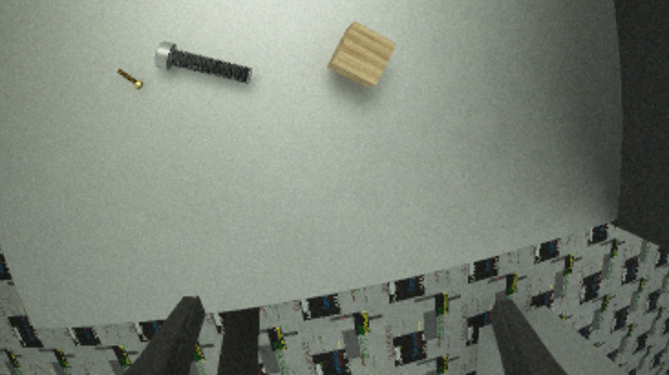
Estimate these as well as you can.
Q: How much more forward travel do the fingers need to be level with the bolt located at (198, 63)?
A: 23.0 cm
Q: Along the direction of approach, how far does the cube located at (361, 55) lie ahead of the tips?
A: 23.3 cm
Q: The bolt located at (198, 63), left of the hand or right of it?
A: left
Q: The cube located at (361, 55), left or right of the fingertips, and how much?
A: 0.9 cm right
